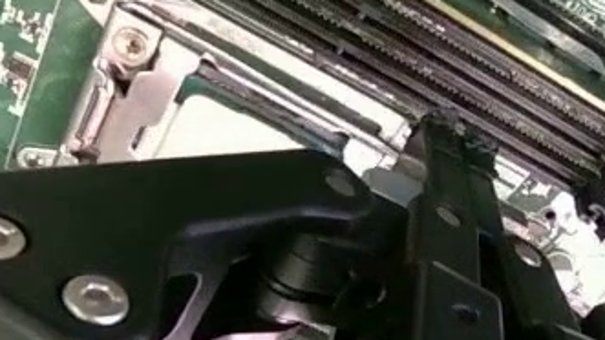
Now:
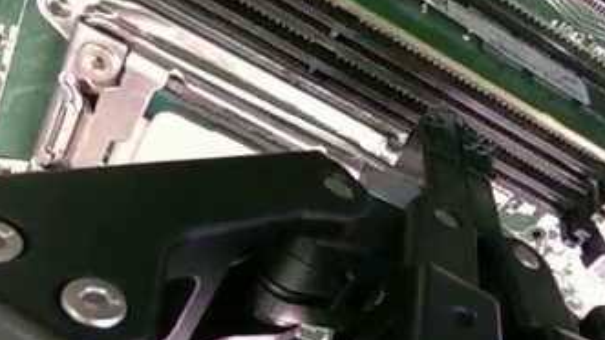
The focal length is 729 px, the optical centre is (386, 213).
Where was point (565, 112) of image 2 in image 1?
[586, 82]
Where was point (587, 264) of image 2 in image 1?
[602, 237]
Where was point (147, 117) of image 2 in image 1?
[177, 101]
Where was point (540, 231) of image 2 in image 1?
[553, 211]
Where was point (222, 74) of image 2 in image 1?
[251, 58]
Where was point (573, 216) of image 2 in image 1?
[587, 192]
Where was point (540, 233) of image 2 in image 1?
[553, 213]
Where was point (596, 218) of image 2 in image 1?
out of view
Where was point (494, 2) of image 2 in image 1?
out of view
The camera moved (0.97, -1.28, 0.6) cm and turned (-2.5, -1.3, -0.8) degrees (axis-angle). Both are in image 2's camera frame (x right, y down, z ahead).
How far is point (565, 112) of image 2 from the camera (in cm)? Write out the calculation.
Match in image 1: (586, 82)
Lens distortion: small
Without the rotation = (586, 82) rotated by (2.5, 1.3, 0.8) degrees = (608, 51)
Disparity in y = 51 - 112 = -61 px
Pixels from centre = 51 - 213 = -162 px
Depth = (focal length · move down - pixels from centre · move ahead) / disparity = (729 · (-1.28) - (-162) · 0.6) / (-61) = (-933.12 - (-97.2)) / (-61) = -835.92 / (-61) = 13.7 cm
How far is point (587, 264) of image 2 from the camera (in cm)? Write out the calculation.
Match in image 1: (602, 237)
Lens distortion: small
Without the rotation = (602, 237) rotated by (2.5, 1.3, 0.8) degrees = (620, 208)
Disparity in y = 208 - 264 = -56 px
Pixels from centre = 208 - 213 = -5 px
Depth = (focal length · move down - pixels from centre · move ahead) / disparity = (729 · (-1.28) - (-5) · 0.6) / (-56) = (-933.12 - (-3)) / (-56) = -930.12 / (-56) = 16.6 cm
